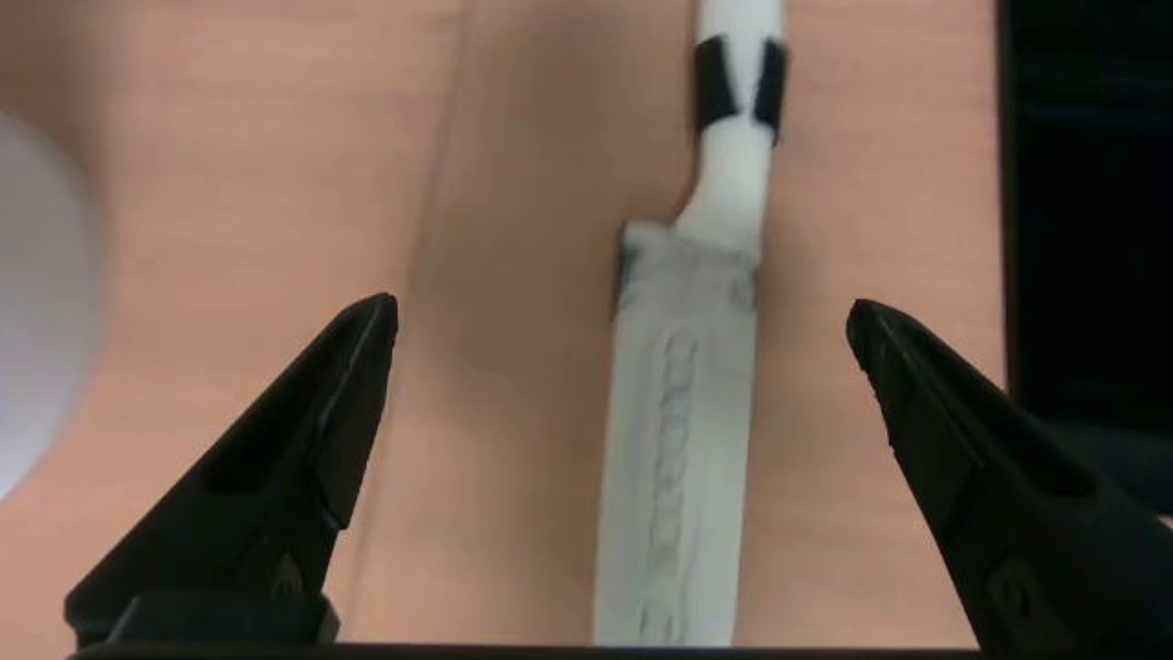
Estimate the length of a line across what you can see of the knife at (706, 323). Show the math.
Actual size: about 4.7 cm
Endpoints: (615, 316), (756, 328)
Apparent size = sqrt((756 - 615)^2 + (328 - 316)^2) = 142 px
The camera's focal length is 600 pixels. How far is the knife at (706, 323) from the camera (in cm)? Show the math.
Depth = focal length * actual size / apparent size = 600 * 4.7 / 142 = 19.9 cm
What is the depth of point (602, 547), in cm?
18.8
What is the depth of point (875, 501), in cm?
19.4
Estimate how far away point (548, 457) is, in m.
0.200
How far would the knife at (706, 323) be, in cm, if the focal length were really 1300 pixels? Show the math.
Depth = focal length * actual size / apparent size = 1300 * 4.7 / 142 = 43.0 cm
